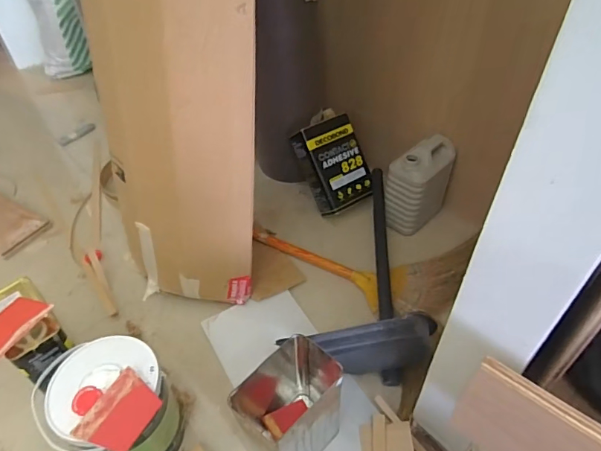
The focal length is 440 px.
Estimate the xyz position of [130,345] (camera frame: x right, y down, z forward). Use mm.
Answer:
(-287, 203, 734)

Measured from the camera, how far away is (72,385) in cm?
69.3

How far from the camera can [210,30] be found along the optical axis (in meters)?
0.692

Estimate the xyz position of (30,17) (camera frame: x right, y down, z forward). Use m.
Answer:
(-1.209, -0.932, 1.949)

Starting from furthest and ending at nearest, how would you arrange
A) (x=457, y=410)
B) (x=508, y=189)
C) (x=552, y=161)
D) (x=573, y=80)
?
1. (x=457, y=410)
2. (x=508, y=189)
3. (x=552, y=161)
4. (x=573, y=80)

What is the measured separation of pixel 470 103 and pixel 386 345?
605 mm

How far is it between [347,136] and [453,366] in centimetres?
73.2

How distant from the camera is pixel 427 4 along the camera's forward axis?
1.035 meters

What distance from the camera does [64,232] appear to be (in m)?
1.245

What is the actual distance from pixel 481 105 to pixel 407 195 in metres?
0.267

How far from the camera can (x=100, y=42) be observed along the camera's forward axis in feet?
2.559

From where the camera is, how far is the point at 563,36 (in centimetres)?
33.0

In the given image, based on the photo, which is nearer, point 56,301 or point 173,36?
point 173,36

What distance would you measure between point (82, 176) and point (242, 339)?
85.4cm

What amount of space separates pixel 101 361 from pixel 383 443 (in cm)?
52.5

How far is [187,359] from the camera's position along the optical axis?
3.145 feet

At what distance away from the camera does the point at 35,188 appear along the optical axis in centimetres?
138.7

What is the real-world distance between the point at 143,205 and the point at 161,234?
0.234 feet

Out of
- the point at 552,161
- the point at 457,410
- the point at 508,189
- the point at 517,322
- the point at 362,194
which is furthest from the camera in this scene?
the point at 362,194

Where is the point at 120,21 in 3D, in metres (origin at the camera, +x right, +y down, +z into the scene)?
(-0.296, -0.335, 0.716)

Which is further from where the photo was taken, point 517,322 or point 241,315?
point 241,315

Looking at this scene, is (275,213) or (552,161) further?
(275,213)

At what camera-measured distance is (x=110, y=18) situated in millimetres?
727
